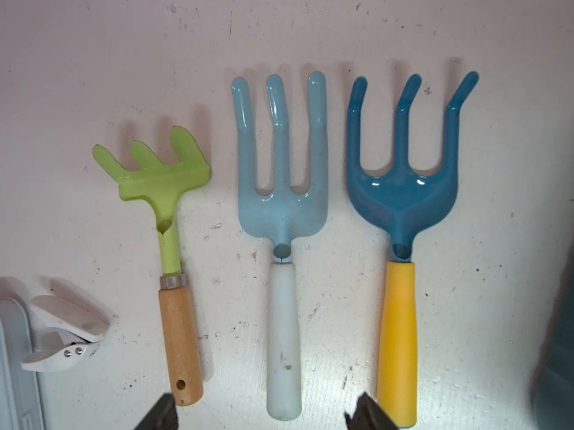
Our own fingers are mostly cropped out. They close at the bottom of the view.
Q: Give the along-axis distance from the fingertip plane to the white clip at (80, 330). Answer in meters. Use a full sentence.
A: Ignoring sideways offset, the white clip at (80, 330) is ahead of the fingertips along the gripper's axis by 0.106 meters.
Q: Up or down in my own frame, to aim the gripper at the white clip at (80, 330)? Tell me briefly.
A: Move down.
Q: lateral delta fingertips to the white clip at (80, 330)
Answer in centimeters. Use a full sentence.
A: In the left-right direction, the white clip at (80, 330) is displaced from the claw by 13.4 centimeters to the left.
